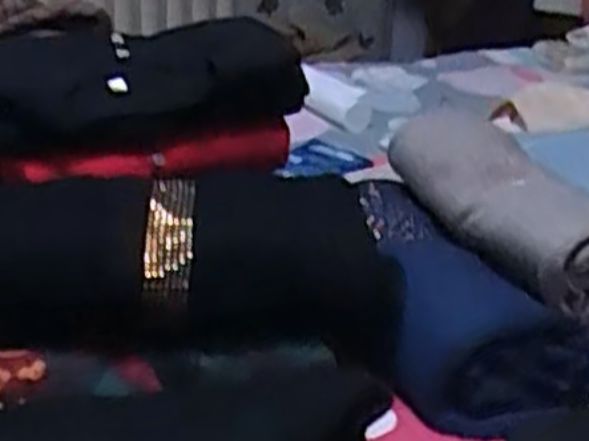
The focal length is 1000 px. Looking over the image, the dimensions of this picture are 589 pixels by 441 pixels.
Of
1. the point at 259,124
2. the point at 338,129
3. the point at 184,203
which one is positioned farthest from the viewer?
the point at 338,129

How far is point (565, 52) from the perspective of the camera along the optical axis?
4.994 ft

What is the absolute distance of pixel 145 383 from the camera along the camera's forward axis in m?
0.661

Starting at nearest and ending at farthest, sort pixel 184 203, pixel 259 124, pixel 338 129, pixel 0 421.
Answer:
pixel 0 421
pixel 184 203
pixel 259 124
pixel 338 129

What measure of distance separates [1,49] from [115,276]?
29.2 centimetres

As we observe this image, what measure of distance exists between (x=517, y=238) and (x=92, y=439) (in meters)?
0.360

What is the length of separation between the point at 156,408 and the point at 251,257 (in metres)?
0.139

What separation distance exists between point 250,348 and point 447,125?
281mm

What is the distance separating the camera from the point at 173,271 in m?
0.664

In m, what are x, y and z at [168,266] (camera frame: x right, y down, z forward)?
(-0.084, 0.031, 0.664)

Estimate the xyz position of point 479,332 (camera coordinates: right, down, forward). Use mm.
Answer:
(132, 81, 742)

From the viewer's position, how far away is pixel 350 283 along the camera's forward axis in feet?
2.426

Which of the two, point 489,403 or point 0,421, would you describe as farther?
point 489,403

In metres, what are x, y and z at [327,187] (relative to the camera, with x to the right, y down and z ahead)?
(0.025, -0.025, 0.782)

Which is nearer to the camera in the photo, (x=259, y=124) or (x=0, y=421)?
(x=0, y=421)

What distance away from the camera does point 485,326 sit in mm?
745

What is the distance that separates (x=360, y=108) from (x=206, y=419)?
67.7cm

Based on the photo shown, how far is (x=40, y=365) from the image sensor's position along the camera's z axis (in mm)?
655

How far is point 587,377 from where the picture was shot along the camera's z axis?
757 mm

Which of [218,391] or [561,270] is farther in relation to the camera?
[561,270]

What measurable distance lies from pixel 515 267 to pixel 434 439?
0.480 ft

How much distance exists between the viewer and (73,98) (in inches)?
31.27

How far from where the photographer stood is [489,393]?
72.6 cm
